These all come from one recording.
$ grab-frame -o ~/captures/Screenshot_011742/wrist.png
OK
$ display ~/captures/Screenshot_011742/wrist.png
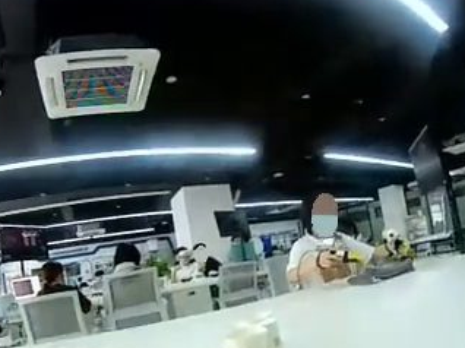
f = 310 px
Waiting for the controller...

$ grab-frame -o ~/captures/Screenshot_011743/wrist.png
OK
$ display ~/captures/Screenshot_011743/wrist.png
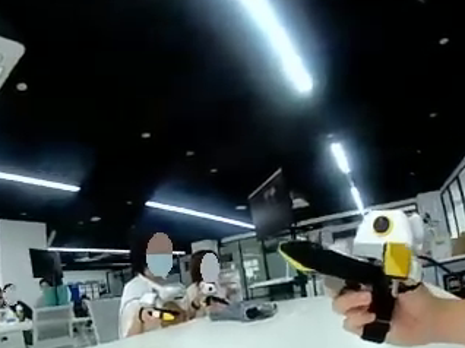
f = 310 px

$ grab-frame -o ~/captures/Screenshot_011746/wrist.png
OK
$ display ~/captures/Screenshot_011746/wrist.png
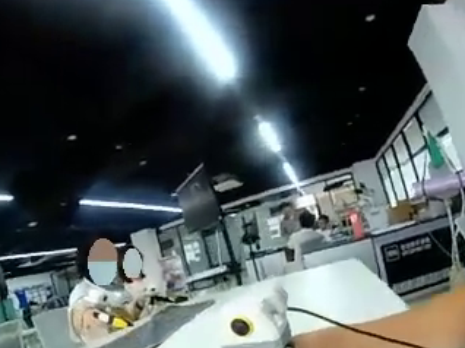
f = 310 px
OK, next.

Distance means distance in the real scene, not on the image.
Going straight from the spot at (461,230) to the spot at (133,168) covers 434 cm.
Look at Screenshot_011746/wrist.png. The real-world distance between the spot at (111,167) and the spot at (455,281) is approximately 443 cm.
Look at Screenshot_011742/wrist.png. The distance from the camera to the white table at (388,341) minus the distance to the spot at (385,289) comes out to -51 cm.
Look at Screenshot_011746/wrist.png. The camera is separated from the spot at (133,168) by 455 cm.
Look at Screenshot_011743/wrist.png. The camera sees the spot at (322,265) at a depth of 30 cm.
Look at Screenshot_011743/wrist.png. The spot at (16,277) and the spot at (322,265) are 590 cm apart.
